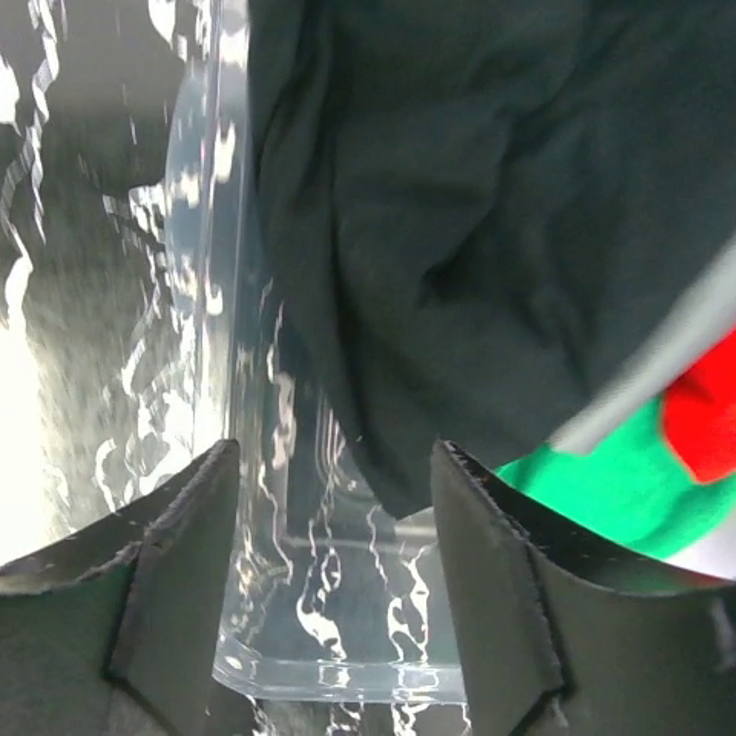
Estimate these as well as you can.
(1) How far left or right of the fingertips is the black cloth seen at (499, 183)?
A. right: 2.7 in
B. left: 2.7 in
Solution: A
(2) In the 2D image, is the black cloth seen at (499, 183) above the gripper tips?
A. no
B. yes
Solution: B
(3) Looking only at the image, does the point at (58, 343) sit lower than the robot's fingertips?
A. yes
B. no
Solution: B
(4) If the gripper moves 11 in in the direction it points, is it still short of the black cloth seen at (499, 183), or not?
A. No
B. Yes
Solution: A
